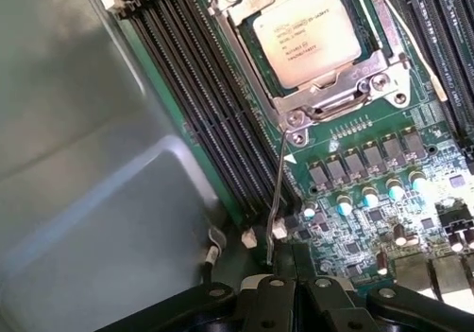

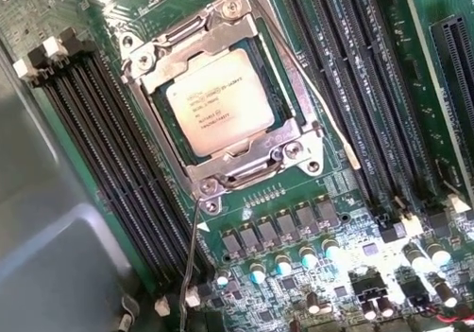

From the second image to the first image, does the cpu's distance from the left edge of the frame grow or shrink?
grow
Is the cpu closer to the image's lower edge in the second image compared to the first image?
yes
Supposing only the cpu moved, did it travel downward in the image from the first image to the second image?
yes
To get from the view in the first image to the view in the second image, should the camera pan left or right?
right
